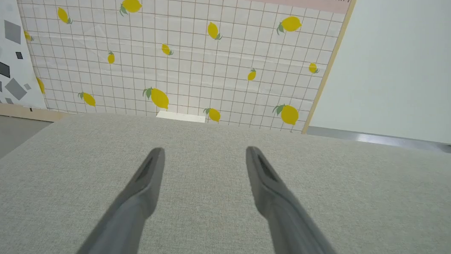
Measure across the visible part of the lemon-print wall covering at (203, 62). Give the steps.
Real span ≈ 126.9 cm
Edge pixels: (33, 62), (328, 62)
Span in pixels = 328 − 33 = 295 px
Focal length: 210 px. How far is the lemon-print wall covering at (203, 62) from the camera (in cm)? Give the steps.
Depth = focal length × real span ÷ span in pixels = 210 × 126.9 ÷ 295 = 90.3 cm
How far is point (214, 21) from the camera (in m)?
0.777
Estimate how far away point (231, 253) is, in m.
0.202
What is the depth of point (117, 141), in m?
0.363
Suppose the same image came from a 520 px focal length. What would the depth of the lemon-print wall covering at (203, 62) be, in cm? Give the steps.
Depth = focal length × real span ÷ span in pixels = 520 × 126.9 ÷ 295 = 223.7 cm
